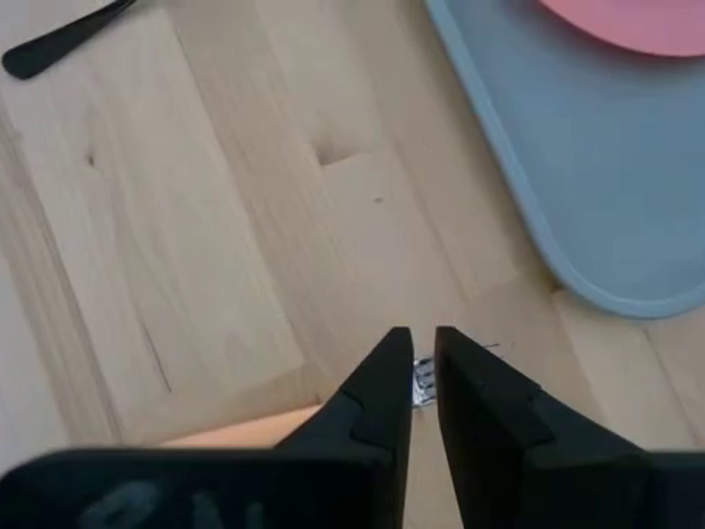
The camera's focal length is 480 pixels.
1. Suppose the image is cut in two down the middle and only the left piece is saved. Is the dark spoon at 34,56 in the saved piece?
yes
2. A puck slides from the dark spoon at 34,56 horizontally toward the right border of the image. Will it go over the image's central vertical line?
yes
